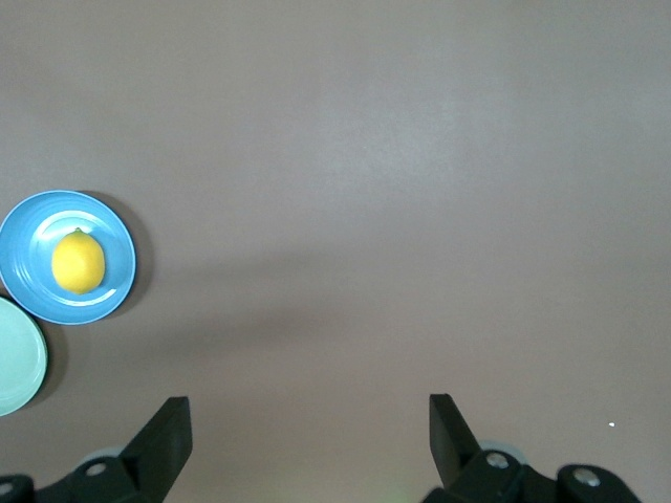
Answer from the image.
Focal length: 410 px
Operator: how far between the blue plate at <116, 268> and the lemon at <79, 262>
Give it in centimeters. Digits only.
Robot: 6
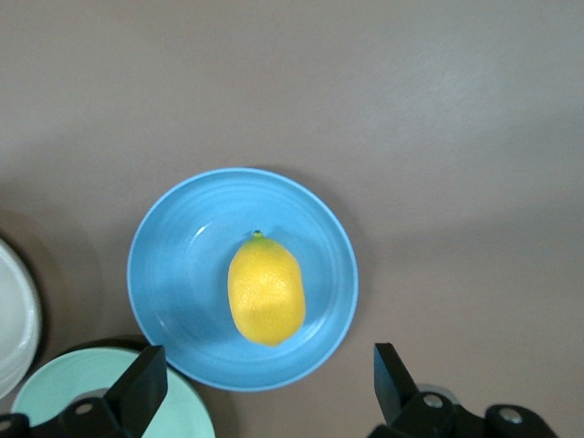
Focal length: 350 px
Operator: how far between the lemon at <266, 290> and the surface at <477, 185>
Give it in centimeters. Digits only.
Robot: 20
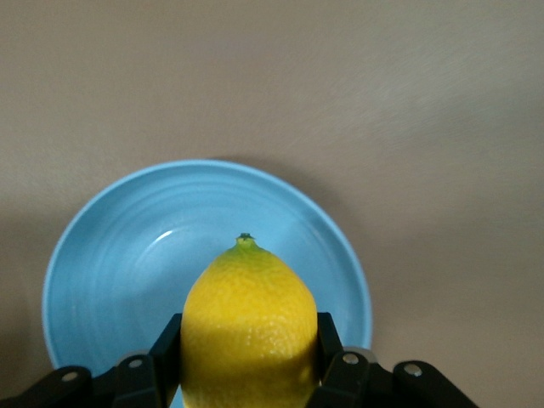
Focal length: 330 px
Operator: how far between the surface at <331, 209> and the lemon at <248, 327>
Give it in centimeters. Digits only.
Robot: 11
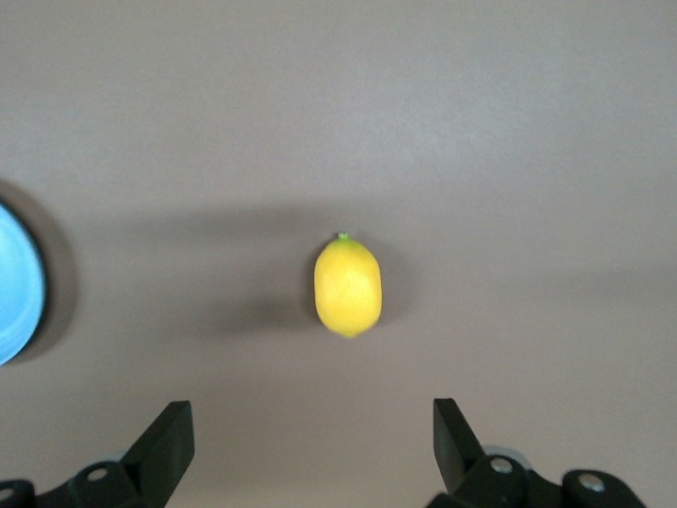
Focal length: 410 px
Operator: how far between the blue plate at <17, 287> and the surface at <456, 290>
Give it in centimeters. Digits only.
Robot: 42
